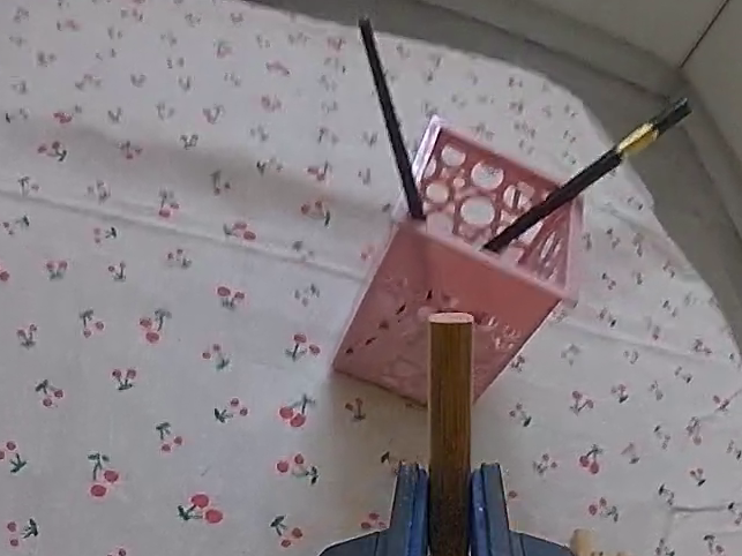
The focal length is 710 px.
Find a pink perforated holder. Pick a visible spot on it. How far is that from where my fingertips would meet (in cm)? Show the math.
Where the fingertips would meet: pixel (451, 499), depth ~ 13.1 cm
Pink perforated holder: pixel (431, 270), depth ~ 27.4 cm
Ahead = object depth - fingertip depth = 27.4 - 13.1 = 14.3 cm
Right of the fingertips ~ -0.8 cm
Down from the fingertips ~ -5.1 cm
Distance = sqrt(ahead**2 + right**2 + down**2) = sqrt(14.3**2 + (-0.8)**2 + (-5.1)**2) = 15.2 cm
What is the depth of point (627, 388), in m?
0.404
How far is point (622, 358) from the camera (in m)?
0.419
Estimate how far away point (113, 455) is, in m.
0.255
